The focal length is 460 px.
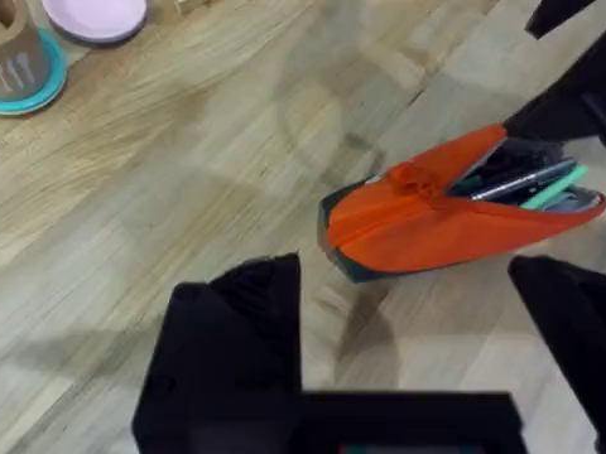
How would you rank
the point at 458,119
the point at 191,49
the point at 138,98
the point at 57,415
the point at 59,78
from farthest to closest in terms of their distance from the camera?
1. the point at 458,119
2. the point at 191,49
3. the point at 138,98
4. the point at 59,78
5. the point at 57,415

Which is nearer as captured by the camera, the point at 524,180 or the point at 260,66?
the point at 524,180

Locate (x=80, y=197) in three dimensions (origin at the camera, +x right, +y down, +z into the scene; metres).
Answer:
(-0.166, -0.022, 0.344)

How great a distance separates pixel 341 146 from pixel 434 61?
151 millimetres

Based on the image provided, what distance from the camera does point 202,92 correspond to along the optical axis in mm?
395

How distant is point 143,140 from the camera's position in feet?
1.212

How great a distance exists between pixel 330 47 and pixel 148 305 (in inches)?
11.42

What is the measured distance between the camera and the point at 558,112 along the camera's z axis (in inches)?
8.68

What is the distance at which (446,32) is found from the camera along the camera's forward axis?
48.7 centimetres

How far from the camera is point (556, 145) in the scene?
1.307 feet

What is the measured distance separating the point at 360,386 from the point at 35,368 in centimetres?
22.9

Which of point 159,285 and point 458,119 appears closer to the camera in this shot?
point 159,285

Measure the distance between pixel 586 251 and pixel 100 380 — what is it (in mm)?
442

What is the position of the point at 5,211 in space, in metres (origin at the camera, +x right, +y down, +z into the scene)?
(-0.212, -0.011, 0.328)

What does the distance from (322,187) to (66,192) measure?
0.659ft

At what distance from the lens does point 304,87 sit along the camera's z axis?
0.423m

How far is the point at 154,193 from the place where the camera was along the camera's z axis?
1.177 feet

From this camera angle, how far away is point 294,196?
38.8 centimetres

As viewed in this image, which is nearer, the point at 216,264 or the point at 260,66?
the point at 216,264

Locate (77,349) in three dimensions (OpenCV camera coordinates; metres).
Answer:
(-0.154, 0.084, 0.313)

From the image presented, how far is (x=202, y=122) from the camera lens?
1.269ft

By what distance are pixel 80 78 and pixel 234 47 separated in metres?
0.133

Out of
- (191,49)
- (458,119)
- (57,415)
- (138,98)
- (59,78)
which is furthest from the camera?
(458,119)
